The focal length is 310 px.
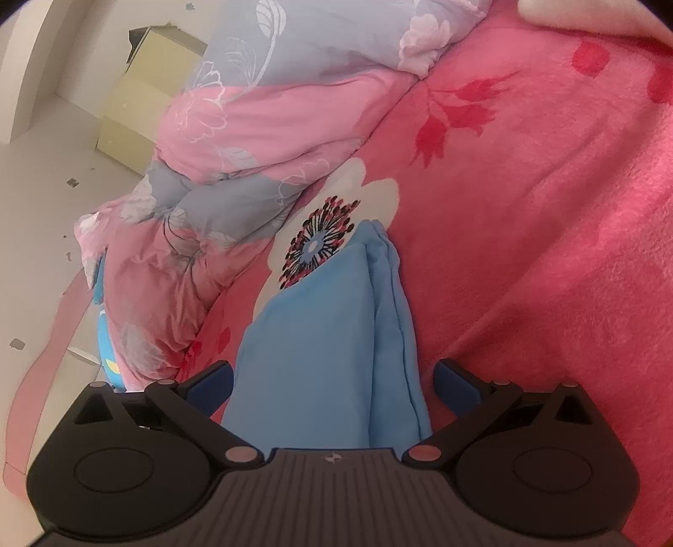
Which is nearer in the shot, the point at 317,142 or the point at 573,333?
the point at 573,333

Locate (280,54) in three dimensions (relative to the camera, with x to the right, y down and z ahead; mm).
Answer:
(-56, -252, 264)

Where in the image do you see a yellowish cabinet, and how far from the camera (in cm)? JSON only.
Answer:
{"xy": [139, 97], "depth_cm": 149.7}

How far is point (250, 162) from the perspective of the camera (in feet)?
1.17

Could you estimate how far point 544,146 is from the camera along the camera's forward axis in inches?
5.38

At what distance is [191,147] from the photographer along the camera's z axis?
1.160 feet

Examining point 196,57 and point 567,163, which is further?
point 196,57

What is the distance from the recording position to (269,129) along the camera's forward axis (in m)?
0.33

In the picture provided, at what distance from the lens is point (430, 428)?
118mm

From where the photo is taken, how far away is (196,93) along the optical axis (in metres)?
0.30

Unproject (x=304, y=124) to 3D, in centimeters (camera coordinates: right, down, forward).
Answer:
(-3.2, -19.1, 32.7)

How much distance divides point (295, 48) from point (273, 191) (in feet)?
0.59

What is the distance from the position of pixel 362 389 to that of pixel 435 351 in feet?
0.13

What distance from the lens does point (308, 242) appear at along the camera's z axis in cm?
34.3

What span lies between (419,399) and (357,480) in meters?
0.09

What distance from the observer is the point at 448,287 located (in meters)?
0.16

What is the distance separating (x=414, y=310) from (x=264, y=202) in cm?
27.9

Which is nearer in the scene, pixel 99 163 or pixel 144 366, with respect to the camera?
pixel 144 366
